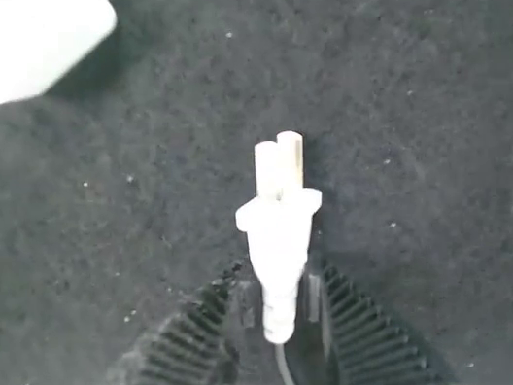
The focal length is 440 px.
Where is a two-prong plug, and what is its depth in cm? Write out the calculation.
Pixel: (278, 227)
Edge pixels: (237, 227), (308, 243)
Span in the image = sqrt((308 - 237)**2 + (243 - 227)**2) = 73 px
Physical span ~ 1.8 cm
Distance = focal length * physical span / span in the image = 440 * 1.8 / 73 = 10.8 cm
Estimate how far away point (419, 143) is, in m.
0.11
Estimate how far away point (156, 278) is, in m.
0.12
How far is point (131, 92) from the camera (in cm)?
10.2
